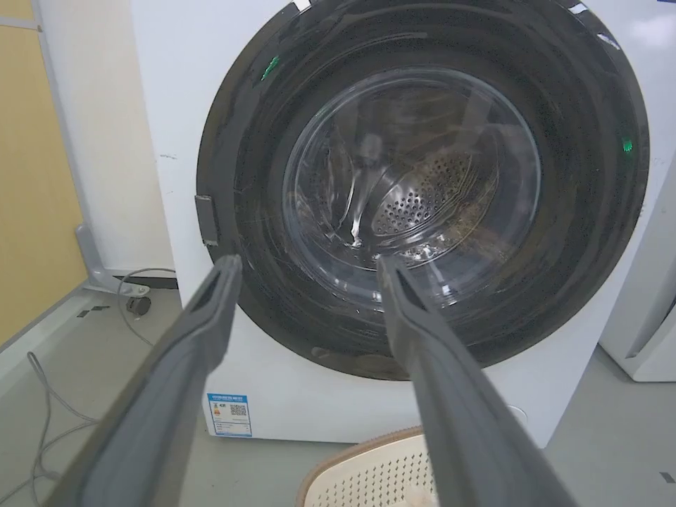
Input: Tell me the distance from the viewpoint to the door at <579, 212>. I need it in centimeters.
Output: 39.1 cm, roughly.
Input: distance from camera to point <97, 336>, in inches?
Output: 35.0 in, roughly.
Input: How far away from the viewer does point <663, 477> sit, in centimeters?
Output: Roughly 60.9 cm.
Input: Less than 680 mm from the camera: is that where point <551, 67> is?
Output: Yes
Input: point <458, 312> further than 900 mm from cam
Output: No
